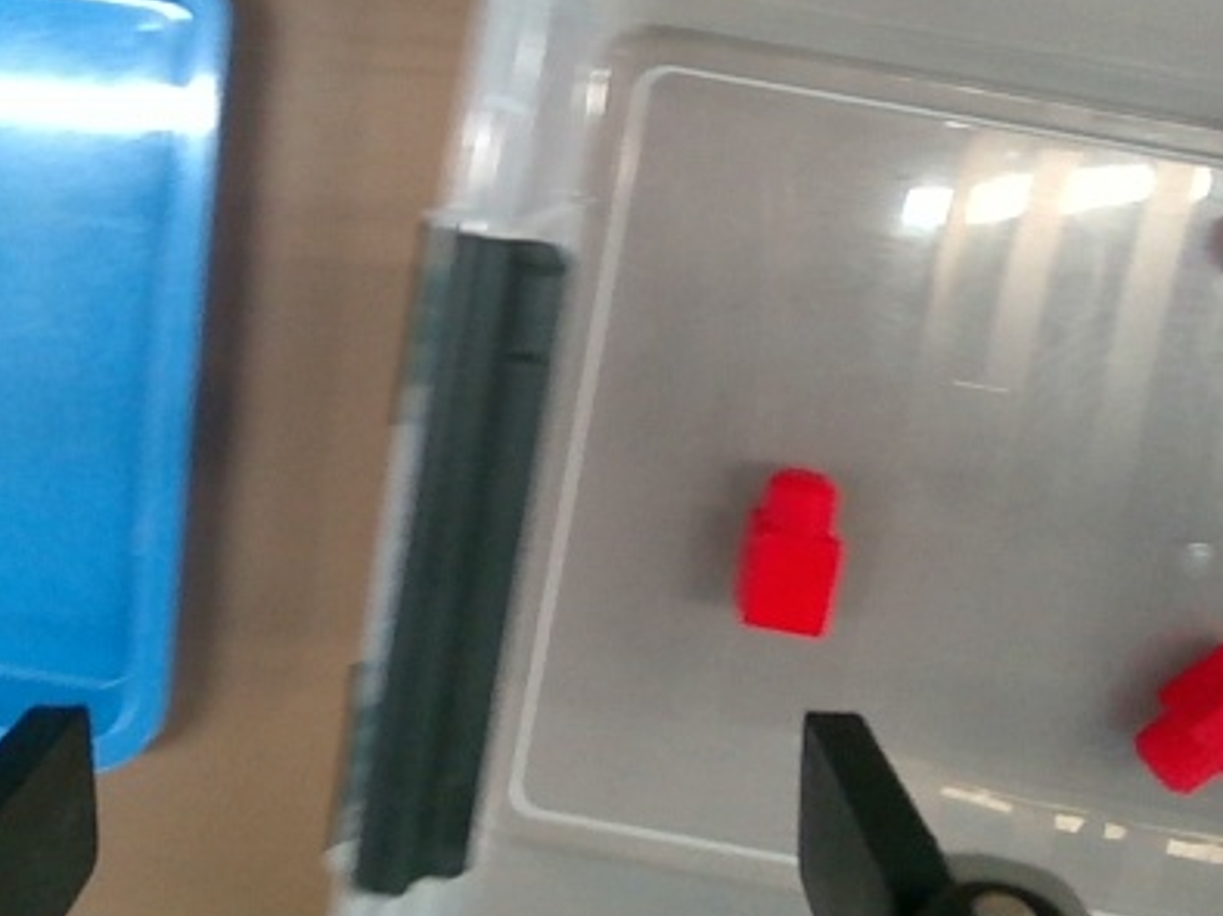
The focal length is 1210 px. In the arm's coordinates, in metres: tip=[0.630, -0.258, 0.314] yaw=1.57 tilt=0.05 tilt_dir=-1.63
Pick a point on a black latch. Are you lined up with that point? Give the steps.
Black latch: at (454, 563)
Spot straight below the gripper: (512, 520)
Gap right in the picture ≈ -0.015 m
Gap up in the picture ≈ -0.010 m
Picture right, in the arm's axes = (cos(yaw), sin(yaw)) = (cos(1.57), sin(1.57)) = (0.001, 1.000)
Picture up, in the arm's axes = (-sin(yaw), cos(yaw)) = (-1.000, 0.001)
Move = gap right · picture right + gap up · picture up = -0.015 · (0.001, 1.000) + (-0.010) · (-1.000, 0.001) = (0.010, -0.015) m
Target = tip + move = (0.630, -0.258) + (0.010, -0.015) = (0.640, -0.273) m
Length of the move = √(0.010² + (-0.015)²) = 0.018 m
Lined up (within 0.02 m)? 0.018 < 0.02, so yes
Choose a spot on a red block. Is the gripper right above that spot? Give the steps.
Red block: at (789, 551)
Spot straight below the gripper: (512, 520)
Gap right in the picture ≈ 0.091 m
Gap up in the picture ≈ -0.043 m
Picture right, in the arm's axes = (cos(yaw), sin(yaw)) = (cos(1.57), sin(1.57)) = (0.001, 1.000)
Picture up, in the arm's axes = (-sin(yaw), cos(yaw)) = (-1.000, 0.001)
Move = gap right · picture right + gap up · picture up = 0.091 · (0.001, 1.000) + (-0.043) · (-1.000, 0.001) = (0.043, 0.091) m
Target = tip + move = (0.630, -0.258) + (0.043, 0.091) = (0.673, -0.167) m
Length of the move = √(0.043² + 0.091²) = 0.101 m
Lined up (within 0.02 m)? 0.101 ≥ 0.02, so no
